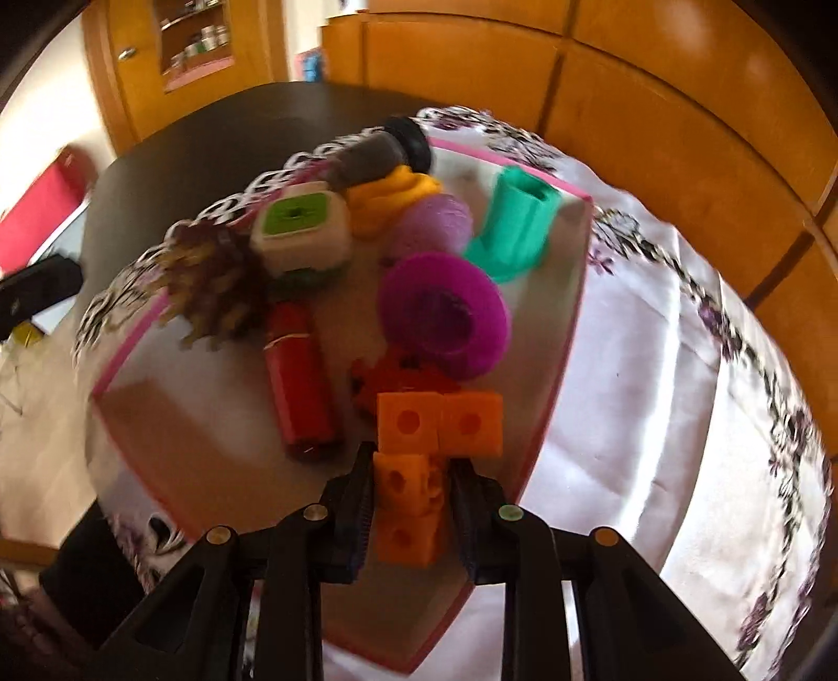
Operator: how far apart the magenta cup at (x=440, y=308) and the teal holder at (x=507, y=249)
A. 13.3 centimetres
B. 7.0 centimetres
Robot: B
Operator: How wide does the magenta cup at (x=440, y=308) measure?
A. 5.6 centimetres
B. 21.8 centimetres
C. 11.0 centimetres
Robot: A
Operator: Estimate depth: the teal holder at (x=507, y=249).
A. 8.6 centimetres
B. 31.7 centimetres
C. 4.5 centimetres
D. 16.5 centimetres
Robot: D
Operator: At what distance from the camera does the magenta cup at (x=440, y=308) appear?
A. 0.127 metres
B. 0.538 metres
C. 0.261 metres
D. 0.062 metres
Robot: A
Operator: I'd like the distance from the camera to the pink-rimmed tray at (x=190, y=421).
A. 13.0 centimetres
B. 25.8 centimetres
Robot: A
